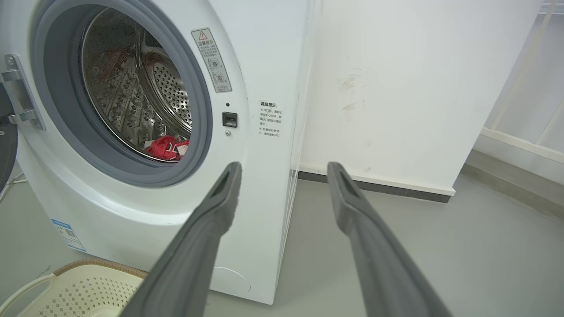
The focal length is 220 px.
depth of the point at (255, 103)
Roughly 11.4 inches.
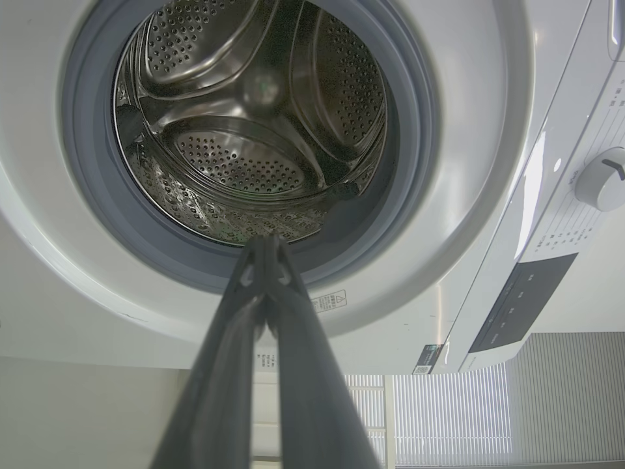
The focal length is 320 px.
depth of the point at (255, 167)
Roughly 28.2 inches.
